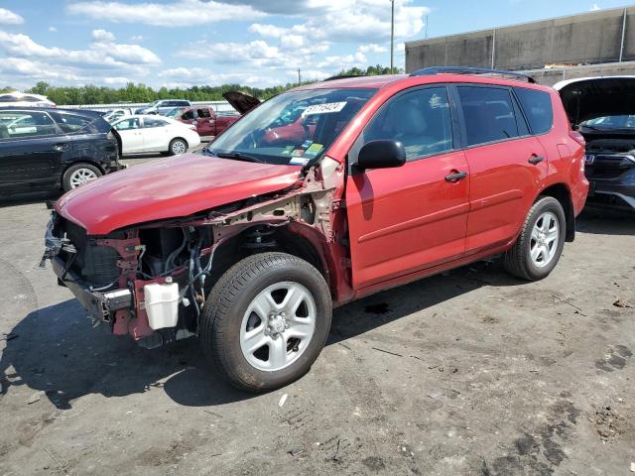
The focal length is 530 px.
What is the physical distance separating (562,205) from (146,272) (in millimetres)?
4058

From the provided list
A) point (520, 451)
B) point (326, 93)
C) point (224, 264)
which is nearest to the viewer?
point (520, 451)

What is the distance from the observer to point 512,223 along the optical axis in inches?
179

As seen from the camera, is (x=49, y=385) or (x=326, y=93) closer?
(x=49, y=385)

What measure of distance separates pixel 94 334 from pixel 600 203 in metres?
6.34

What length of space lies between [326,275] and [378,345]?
2.39ft

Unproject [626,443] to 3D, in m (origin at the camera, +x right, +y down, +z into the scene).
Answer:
(1.56, 1.04, 2.69)

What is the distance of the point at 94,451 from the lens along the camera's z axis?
273cm

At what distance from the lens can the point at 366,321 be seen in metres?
4.24

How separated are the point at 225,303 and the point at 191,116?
22.8m

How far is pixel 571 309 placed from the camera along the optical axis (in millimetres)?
4395

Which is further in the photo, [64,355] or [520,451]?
[64,355]

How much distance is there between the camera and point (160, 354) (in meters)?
3.78

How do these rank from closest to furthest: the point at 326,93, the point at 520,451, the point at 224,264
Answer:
the point at 520,451, the point at 224,264, the point at 326,93

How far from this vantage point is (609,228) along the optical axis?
7.18 meters

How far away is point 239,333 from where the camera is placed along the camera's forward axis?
118 inches

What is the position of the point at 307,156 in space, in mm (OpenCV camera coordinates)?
(-67, -529, 3428)

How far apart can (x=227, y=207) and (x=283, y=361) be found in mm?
1001

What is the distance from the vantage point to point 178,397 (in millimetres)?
3227

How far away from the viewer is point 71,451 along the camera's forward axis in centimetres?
274

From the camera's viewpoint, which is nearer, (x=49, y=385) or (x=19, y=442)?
(x=19, y=442)

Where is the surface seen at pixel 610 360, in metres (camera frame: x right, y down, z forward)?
(1.95, 0.82, 3.54)

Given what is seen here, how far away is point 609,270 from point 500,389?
2944 mm
